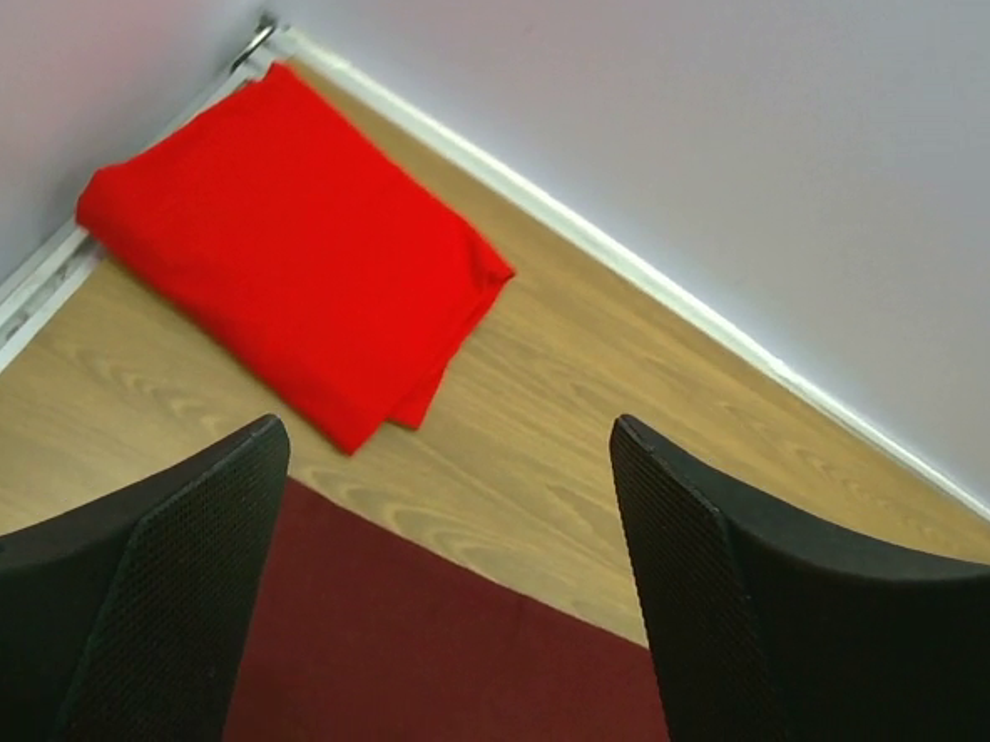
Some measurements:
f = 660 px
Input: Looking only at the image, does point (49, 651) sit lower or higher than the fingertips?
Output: lower
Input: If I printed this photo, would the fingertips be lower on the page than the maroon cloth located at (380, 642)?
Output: no
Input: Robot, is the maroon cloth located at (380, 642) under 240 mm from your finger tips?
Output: no
